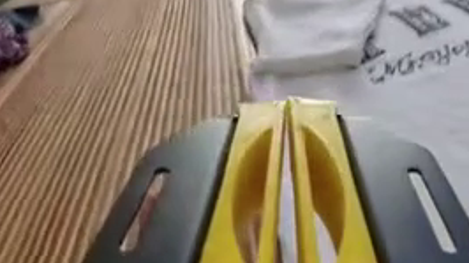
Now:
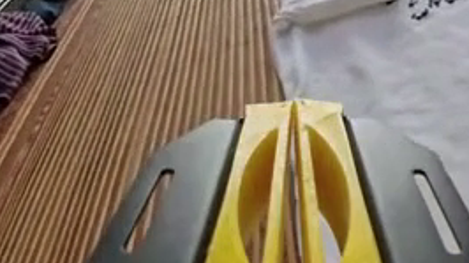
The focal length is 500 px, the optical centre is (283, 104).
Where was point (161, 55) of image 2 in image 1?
[139, 79]
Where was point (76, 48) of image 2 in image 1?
[49, 59]
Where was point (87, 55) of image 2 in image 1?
[61, 67]
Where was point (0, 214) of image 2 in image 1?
out of view
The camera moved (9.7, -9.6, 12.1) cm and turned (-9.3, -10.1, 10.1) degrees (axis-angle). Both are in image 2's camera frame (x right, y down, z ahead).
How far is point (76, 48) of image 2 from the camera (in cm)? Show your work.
In image 1: (49, 59)
Lens distortion: too large to triangulate
Depth ≈ 123.2 cm
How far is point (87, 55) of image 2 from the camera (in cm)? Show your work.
In image 1: (61, 67)
Lens distortion: too large to triangulate
Depth ≈ 115.2 cm
